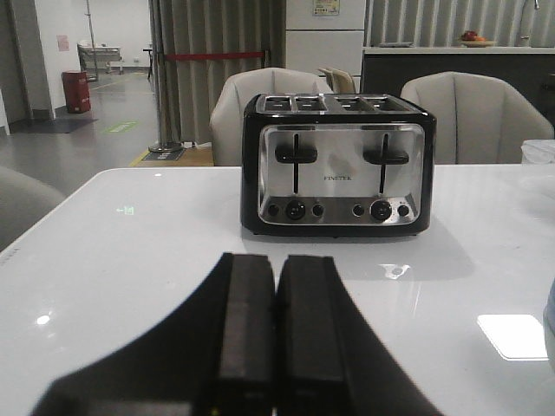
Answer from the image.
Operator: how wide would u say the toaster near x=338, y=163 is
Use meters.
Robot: About 0.251 m across.
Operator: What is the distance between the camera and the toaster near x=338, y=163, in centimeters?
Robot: Around 55.9 cm.
